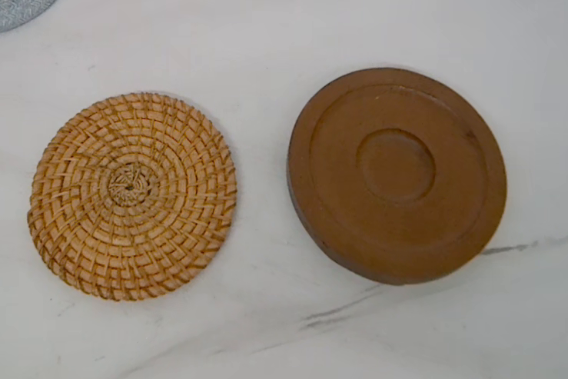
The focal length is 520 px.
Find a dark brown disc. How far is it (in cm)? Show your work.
Position in the image: (396, 169)
Endpoints: (329, 84), (460, 266)
Size in pixels = √((460 − 329)² + (266 − 84)²) = 224 px
Physical size ≈ 11.0 cm
Depth = focal length × physical size ÷ size in pixels = 520 × 11.0 ÷ 224 = 25.5 cm
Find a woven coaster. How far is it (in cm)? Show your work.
Position in the image: (134, 175)
Endpoints: (120, 299), (146, 93)
Size in pixels = √((146 − 120)² + (299 − 93)²) = 208 px
Physical size ≈ 10.7 cm
Depth = focal length × physical size ÷ size in pixels = 520 × 10.7 ÷ 208 = 26.8 cm
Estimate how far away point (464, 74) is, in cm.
30.2
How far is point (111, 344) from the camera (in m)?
0.242
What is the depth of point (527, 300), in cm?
24.5
